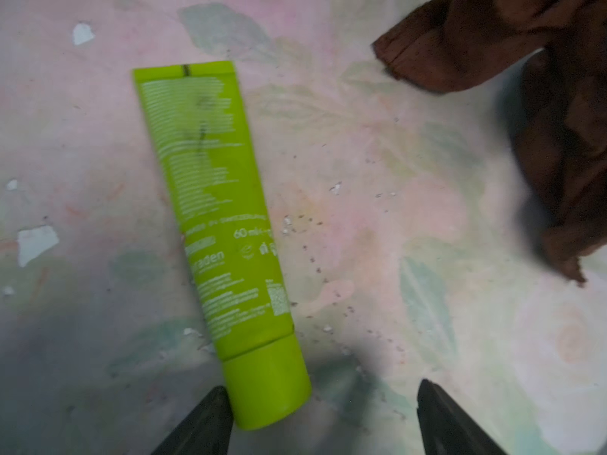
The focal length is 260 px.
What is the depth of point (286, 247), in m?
0.12
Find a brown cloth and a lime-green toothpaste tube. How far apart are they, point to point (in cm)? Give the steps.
Brown cloth: pixel (604, 147), depth ≈ 10.9 cm
Lime-green toothpaste tube: pixel (189, 95), depth ≈ 10.3 cm
Offset in the image plane ≈ 17.5 cm
Depth offset = 10.9 - 10.3 = 0.6 cm
Distance = √(offset in the image plane² + depth offset²) = √(17.5² + 0.6²) = 17.5 cm
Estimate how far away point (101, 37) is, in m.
0.12
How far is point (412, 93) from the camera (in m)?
0.15
